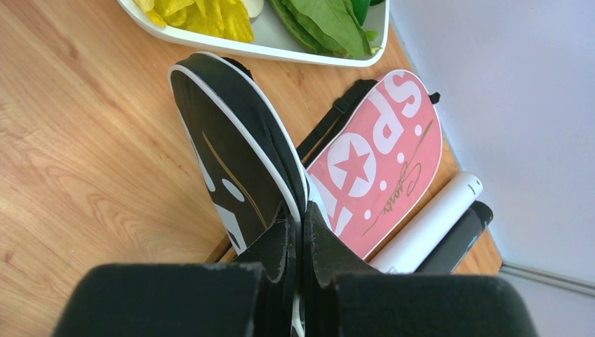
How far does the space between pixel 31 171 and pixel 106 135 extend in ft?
0.227

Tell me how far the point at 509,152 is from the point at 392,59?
32.4 centimetres

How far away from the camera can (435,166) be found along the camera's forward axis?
2.010 feet

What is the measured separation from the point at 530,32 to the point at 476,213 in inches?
14.68

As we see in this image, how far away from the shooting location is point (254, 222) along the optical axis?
168 mm

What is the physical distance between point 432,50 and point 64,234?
62.8 cm

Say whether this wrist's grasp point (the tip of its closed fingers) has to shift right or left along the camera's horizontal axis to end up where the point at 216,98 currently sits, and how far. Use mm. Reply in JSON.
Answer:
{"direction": "left", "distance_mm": 33}

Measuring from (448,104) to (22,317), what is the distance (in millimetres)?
726

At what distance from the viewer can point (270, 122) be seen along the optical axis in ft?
0.401

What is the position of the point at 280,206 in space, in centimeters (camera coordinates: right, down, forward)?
(-0.9, 1.4, 12.5)

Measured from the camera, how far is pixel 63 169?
0.289 metres

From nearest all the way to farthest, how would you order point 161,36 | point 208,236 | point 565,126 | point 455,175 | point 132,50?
point 161,36, point 132,50, point 208,236, point 565,126, point 455,175

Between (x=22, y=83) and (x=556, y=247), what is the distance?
1.042 metres

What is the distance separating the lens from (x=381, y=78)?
520 millimetres

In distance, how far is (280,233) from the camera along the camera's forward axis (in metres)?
0.101

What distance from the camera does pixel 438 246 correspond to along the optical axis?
61.1 cm

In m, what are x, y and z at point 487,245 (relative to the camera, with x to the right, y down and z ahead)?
(0.514, 0.205, 0.835)

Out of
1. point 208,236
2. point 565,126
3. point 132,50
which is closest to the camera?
point 132,50

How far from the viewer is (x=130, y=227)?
32.4cm

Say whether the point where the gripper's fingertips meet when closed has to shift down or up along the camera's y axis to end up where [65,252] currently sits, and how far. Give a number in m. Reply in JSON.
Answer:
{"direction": "down", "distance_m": 0.061}

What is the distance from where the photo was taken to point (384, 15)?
435 mm

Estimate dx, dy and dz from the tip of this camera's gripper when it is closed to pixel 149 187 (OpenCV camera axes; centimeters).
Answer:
(-16.9, 0.0, 18.4)

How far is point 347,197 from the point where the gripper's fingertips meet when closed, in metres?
0.335

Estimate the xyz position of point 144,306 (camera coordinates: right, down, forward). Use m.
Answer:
(-0.016, 0.014, 0.031)

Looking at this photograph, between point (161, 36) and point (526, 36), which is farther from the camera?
point (526, 36)

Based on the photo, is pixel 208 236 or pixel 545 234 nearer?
pixel 208 236

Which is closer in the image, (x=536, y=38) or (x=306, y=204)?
(x=306, y=204)
